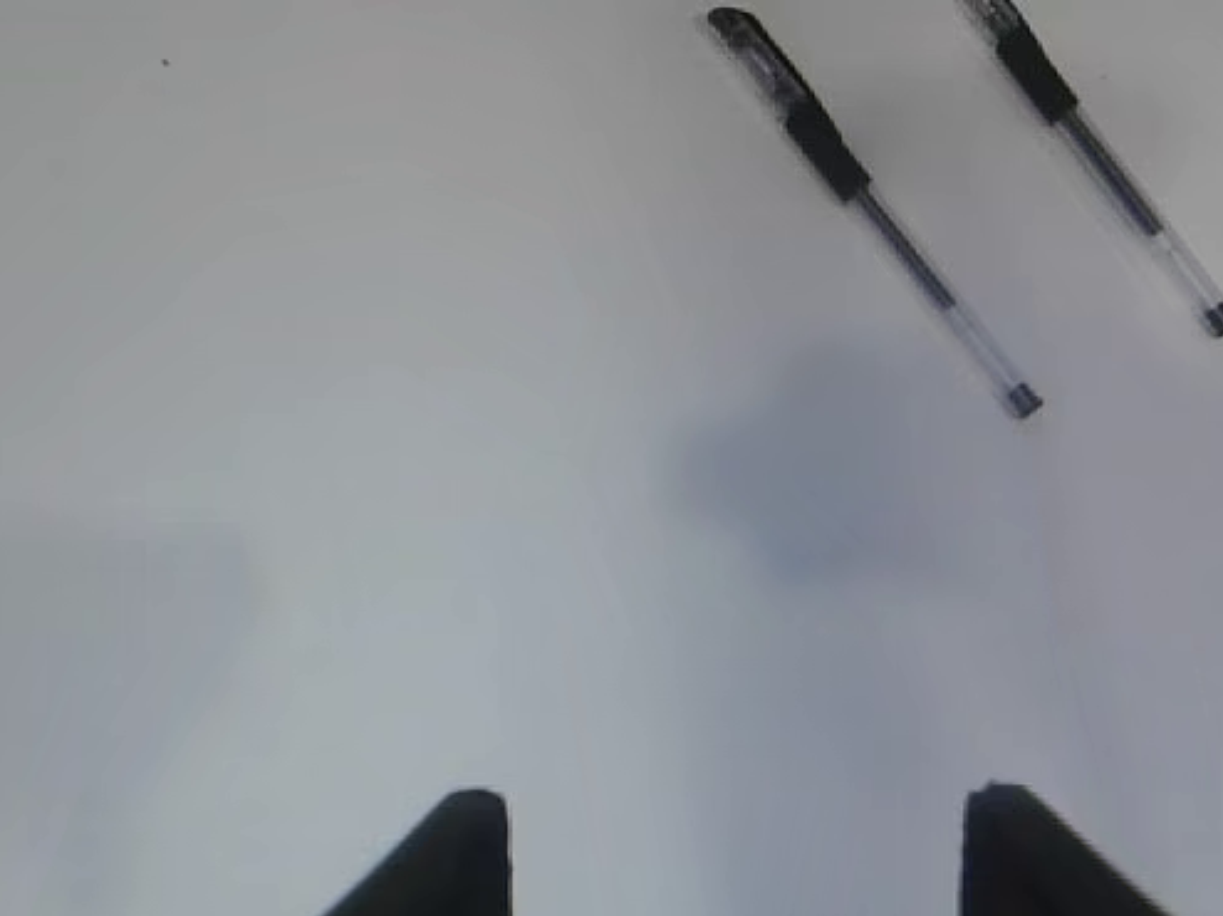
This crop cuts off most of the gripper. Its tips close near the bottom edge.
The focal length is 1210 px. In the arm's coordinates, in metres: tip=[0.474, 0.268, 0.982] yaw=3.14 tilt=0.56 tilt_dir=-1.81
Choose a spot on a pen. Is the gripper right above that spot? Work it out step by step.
Pen: pixel (778, 80)
Where the gripper would land: (613, 807)
Error right in the image ≈ 0.044 m
Error up in the image ≈ 0.212 m
Image right, in the arm's axes = (cos(yaw), sin(yaw)) = (cos(3.14), sin(3.14)) = (-1.000, 0.002)
Image up, in the arm's axes = (-sin(yaw), cos(yaw)) = (-0.002, -1.000)
Move = error right * image right + error up * image up = 0.044 * (-1.000, 0.002) + 0.212 * (-0.002, -1.000) = (-0.044, -0.212) m
New position = tip + move = (0.474, 0.268) + (-0.044, -0.212) = (0.430, 0.056) m
Length of the move = sqrt((-0.044)^2 + (-0.212)^2) = 0.217 m
Lined up (within 0.02 m)? 0.217 >= 0.02, so no
